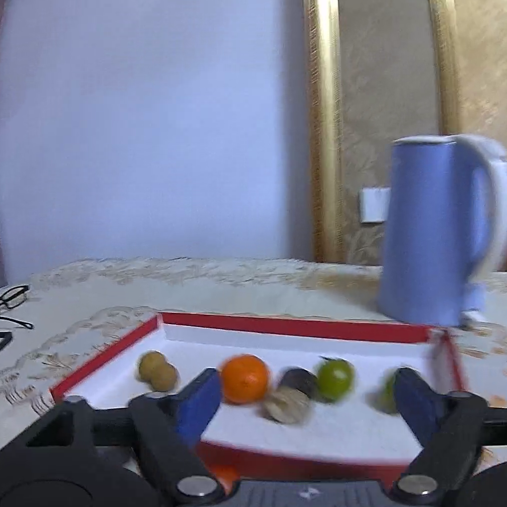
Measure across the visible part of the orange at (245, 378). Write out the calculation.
Real size ~ 4.0 cm
Edges: (242, 355), (248, 402)
Size in pixels = sqrt((248 - 242)**2 + (402 - 355)**2) = 47 px
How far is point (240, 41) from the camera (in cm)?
92.9
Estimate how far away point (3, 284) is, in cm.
113.1
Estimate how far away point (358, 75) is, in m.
0.884
